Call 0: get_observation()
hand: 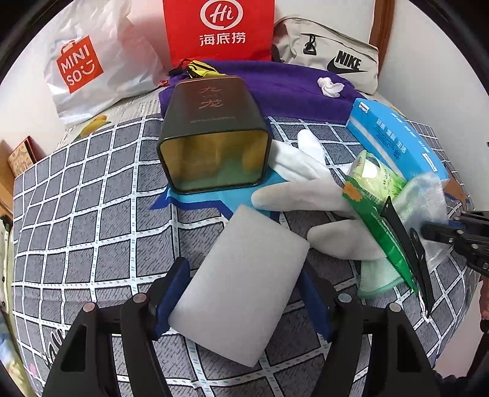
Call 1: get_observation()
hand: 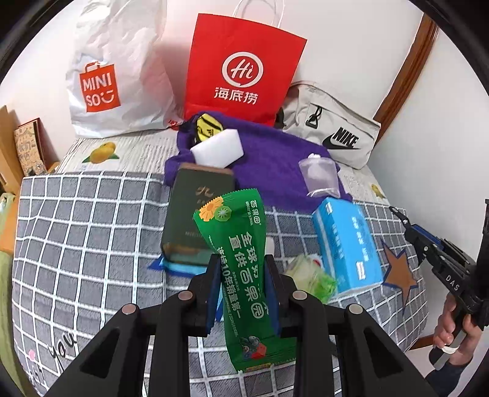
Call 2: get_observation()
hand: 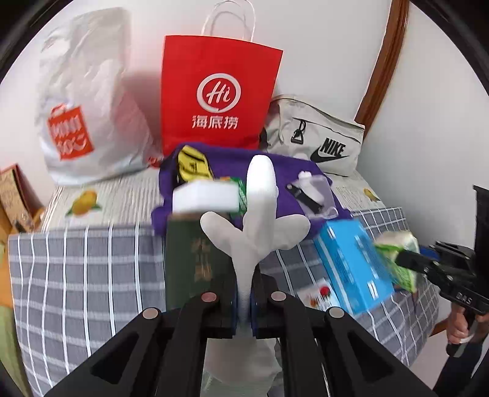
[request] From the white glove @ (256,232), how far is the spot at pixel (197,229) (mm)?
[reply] 122
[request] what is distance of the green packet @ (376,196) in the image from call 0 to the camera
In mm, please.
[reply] 138
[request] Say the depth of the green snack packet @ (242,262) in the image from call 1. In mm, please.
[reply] 109
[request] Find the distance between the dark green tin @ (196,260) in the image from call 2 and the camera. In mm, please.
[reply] 188
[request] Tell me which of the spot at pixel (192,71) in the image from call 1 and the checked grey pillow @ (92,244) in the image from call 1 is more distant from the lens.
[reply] spot at pixel (192,71) in the image from call 1
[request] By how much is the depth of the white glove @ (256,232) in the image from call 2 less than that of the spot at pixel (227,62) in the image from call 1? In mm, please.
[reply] 185
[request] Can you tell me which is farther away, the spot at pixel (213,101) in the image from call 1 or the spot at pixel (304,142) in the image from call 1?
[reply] spot at pixel (304,142) in the image from call 1
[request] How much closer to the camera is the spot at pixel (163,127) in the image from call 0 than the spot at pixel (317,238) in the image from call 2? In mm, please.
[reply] 188
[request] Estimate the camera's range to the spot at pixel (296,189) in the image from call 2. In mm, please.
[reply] 390
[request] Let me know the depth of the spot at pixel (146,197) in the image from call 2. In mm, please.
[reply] 307
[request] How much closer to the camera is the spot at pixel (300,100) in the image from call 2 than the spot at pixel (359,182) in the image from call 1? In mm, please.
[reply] 82
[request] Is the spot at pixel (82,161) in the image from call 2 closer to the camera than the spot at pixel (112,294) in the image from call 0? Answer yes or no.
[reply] No.
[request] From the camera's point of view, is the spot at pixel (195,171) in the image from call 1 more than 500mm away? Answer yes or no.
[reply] No.
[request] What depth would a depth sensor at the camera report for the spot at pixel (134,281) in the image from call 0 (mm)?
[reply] 114
